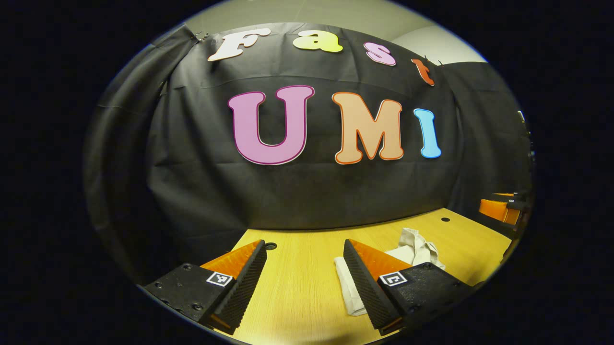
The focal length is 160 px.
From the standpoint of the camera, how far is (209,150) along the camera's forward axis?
47.6 centimetres

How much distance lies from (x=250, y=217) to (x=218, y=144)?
1.132ft

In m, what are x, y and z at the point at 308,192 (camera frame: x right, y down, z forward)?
(0.005, 0.070, 0.557)

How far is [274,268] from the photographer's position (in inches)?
14.83

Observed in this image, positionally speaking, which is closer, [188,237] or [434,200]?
[188,237]

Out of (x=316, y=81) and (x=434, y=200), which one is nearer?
(x=316, y=81)

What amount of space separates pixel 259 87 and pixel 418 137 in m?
0.703

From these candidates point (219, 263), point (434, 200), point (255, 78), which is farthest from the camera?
point (434, 200)

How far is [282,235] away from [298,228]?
76mm

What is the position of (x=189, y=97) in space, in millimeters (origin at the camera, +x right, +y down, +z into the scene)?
(-479, -366, 408)

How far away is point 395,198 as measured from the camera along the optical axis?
58.8 cm

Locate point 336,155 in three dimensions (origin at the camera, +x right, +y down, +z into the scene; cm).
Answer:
(10.3, -8.2, 52.7)

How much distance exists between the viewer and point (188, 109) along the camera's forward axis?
420 mm

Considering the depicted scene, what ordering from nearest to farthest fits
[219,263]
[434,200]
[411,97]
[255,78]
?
[219,263] → [255,78] → [411,97] → [434,200]

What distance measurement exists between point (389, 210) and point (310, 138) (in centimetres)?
48.4

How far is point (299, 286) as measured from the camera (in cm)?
29.8

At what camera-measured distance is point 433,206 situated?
62.4 centimetres

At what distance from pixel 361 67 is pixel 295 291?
3.032 ft

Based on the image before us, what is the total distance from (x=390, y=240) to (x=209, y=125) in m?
0.836

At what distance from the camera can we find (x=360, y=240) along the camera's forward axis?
50.7 cm

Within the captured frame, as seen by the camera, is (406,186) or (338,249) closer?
(338,249)

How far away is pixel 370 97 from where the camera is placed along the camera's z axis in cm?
50.8

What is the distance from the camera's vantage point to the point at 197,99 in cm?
42.0
